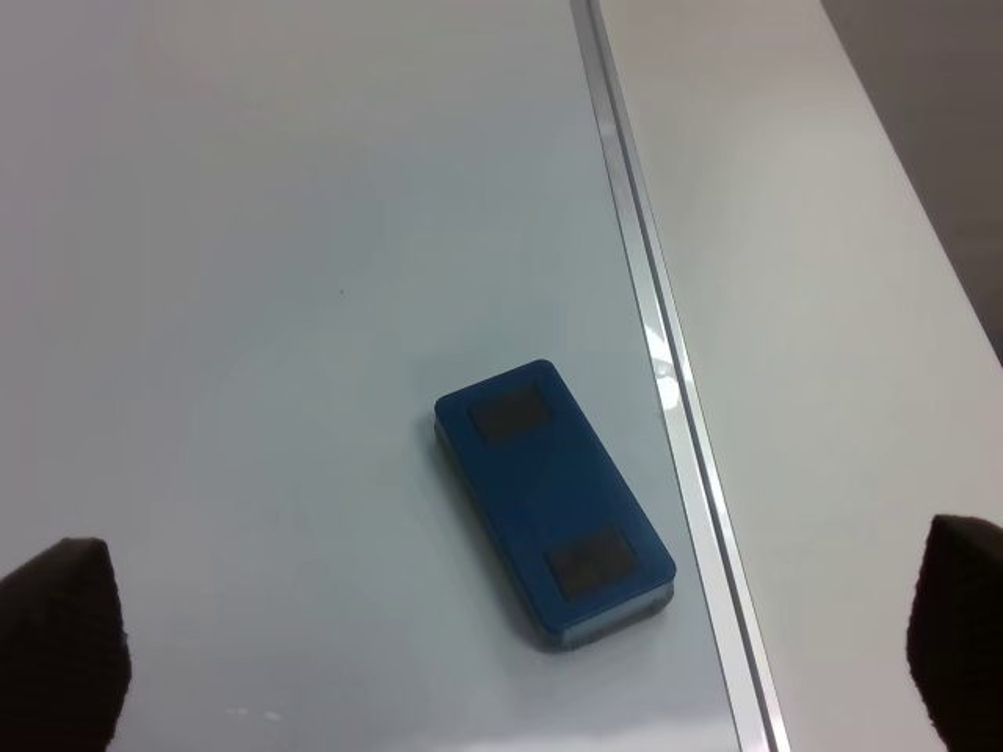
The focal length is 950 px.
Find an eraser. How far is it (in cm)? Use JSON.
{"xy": [552, 502], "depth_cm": 36.4}
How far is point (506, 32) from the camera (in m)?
0.596
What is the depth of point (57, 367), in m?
0.434
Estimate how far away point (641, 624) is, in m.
0.366
